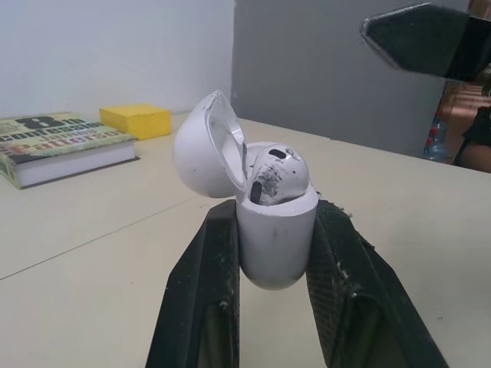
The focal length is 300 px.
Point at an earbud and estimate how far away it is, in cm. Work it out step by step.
Position in the image: (280, 178)
Edges: (277, 204), (284, 145)
Apparent span = sqrt((284 - 277)^2 + (204 - 145)^2) = 59 px
True span: about 1.5 cm
Depth = focal length * true span / apparent span = 300 * 1.5 / 59 = 7.6 cm
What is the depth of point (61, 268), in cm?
23.4
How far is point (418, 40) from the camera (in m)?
0.117
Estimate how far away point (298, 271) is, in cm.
7.8
